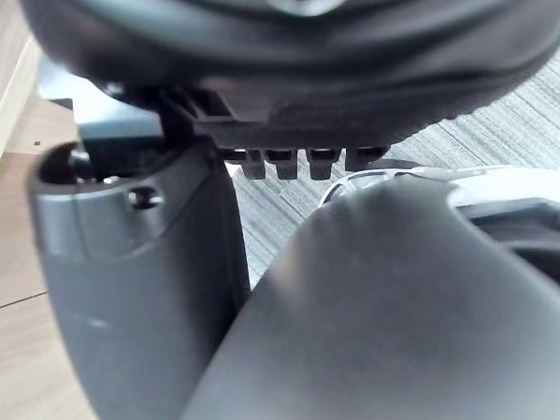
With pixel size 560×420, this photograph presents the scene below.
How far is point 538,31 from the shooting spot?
4.4 centimetres

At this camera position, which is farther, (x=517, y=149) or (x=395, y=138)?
(x=517, y=149)

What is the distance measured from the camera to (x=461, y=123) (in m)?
0.541

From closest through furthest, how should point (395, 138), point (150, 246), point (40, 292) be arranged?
point (150, 246), point (395, 138), point (40, 292)

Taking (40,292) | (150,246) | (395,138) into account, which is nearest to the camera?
(150,246)

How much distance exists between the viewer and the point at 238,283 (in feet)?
0.235

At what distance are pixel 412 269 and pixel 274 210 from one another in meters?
0.598

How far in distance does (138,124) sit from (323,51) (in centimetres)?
3.7

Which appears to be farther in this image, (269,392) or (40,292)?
(40,292)

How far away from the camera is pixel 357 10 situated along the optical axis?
0.040 meters

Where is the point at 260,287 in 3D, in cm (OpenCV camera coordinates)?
(-0.6, 2.2, 8.0)

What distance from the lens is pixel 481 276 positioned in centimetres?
7.1

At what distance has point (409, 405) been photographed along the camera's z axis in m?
0.045

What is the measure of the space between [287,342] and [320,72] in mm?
53

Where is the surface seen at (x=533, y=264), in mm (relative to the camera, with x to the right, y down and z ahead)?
(116, 25, 123)

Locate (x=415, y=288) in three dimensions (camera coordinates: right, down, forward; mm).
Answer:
(33, 19, 68)

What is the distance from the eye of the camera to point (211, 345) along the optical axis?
0.063 metres

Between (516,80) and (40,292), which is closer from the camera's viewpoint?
(516,80)

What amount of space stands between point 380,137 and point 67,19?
66 millimetres

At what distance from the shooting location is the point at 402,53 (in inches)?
1.73

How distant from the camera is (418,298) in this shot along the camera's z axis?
6.4 cm

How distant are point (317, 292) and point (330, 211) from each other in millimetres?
54

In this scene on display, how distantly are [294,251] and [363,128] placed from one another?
0.048 metres
